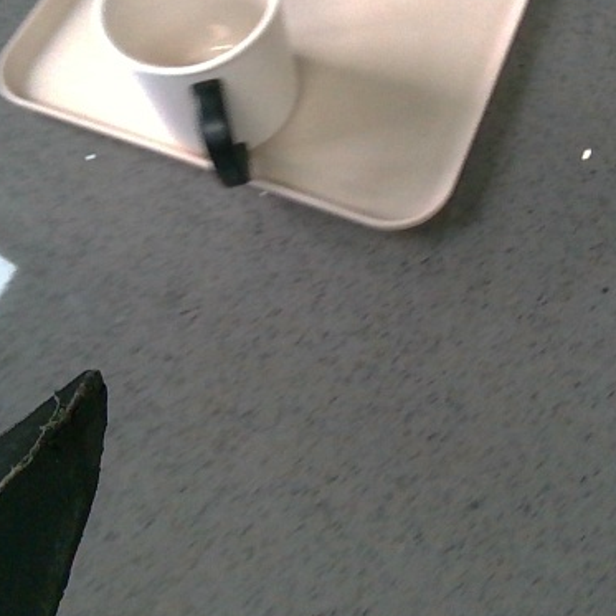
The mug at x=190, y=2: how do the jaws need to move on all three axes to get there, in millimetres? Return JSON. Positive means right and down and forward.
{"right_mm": -86, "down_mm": -3, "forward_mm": 314}

